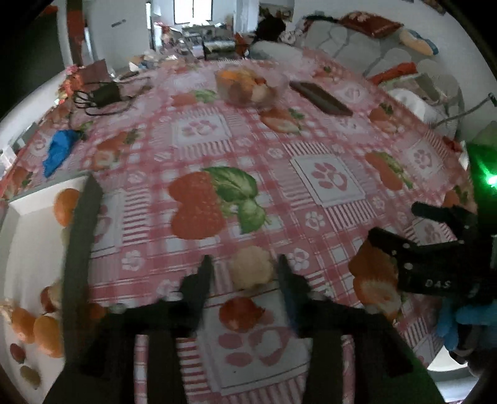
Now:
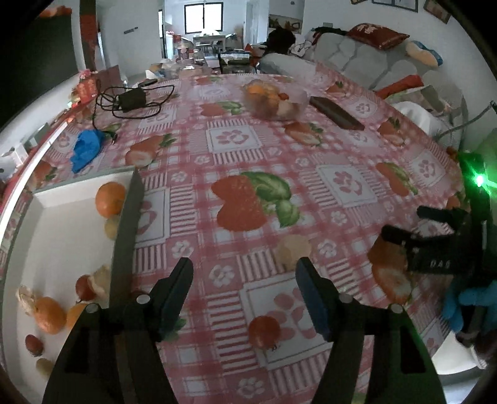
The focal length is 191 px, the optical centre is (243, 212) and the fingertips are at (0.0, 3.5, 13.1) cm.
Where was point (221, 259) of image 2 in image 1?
[171, 272]
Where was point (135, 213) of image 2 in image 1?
[90, 220]
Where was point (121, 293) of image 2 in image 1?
[75, 307]
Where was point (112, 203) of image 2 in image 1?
[68, 211]
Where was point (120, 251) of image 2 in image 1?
[73, 262]
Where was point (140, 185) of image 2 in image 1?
[96, 189]
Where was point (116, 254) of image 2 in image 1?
[68, 266]
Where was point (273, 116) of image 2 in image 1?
[248, 102]
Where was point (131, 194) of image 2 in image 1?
[83, 200]
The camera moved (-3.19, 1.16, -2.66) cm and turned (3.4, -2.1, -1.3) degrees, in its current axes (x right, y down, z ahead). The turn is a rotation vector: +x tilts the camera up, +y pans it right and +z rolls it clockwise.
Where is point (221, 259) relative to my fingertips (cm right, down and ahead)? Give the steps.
Same point in image 1: (171, 272)
Lens distortion: too large to triangulate
Depth ≈ 15.5 cm
Right of the camera = (x - centre x) × depth / focal length = (221 - 243) × 15.5 / 191 = -1.8 cm
Down from the camera = (y - centre y) × depth / focal length = (259 - 212) × 15.5 / 191 = 3.8 cm
Offset = (right, down, depth) - fingertips = (-1.8, 3.8, 15.5) - (0.0, 3.5, 13.1) = (-1.8, 0.3, 2.4) cm
Would the fingertips close on that exact spot? no
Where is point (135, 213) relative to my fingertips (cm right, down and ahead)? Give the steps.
Same point in image 1: (90, 220)
Lens distortion: too large to triangulate
Depth ≈ 16.6 cm
Right of the camera ≈ -10.6 cm
Down from the camera ≈ 0.1 cm
Offset = (right, down, depth) - fingertips = (-10.6, 0.1, 16.6) - (0.0, 3.5, 13.1) = (-10.6, -3.4, 3.5) cm
Would the fingertips close on that exact spot? no
